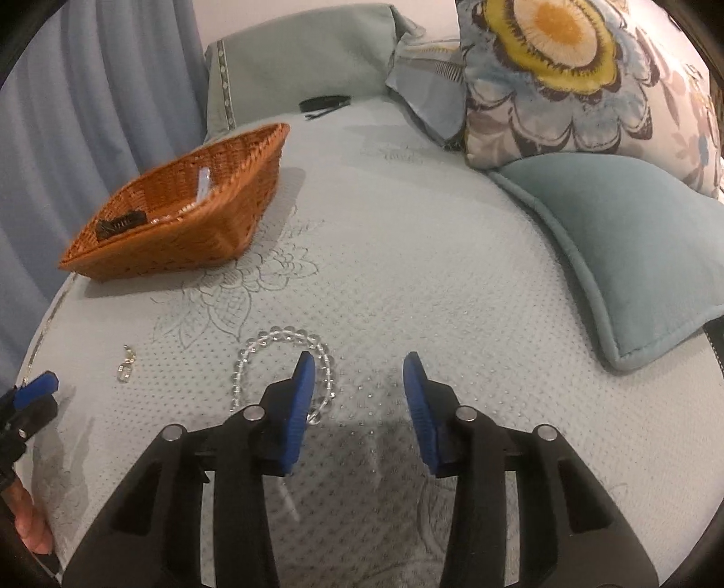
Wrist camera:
[request] How far off is point (x=524, y=240) from whoever took this picture?
[reply] 20.6 cm from the camera.
[request] 3.4 cm: is point (x=278, y=405) farther than that from the camera?
[reply] yes
[request] Is point (x=373, y=365) set back farther from the camera than point (x=382, y=482)?
[reply] yes
[request] For this image, is the camera closer to point (x=329, y=429) or not, when compared with point (x=349, y=338)?
[reply] yes
[request] Where along the depth axis is point (x=600, y=313), counting from the camera?
[reply] About 13.4 cm.
[request] How far from point (x=329, y=429) is point (x=600, y=313)?
[reply] Best guess: 18.1 cm.
